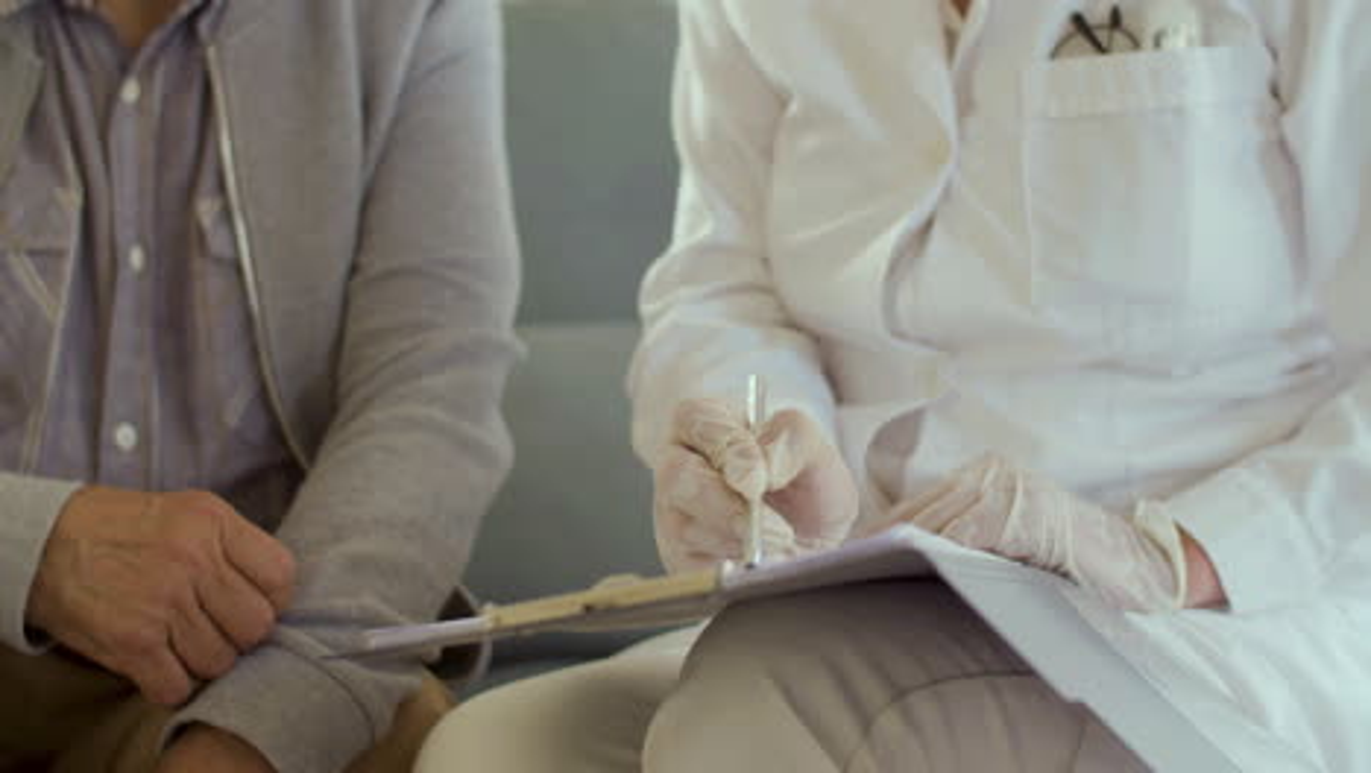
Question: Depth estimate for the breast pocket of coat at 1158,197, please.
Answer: 1.51 m

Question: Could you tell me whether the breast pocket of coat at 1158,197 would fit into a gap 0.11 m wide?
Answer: no

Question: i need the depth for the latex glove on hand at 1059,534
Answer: 1.41 m

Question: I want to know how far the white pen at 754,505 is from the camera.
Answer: 1.36 m

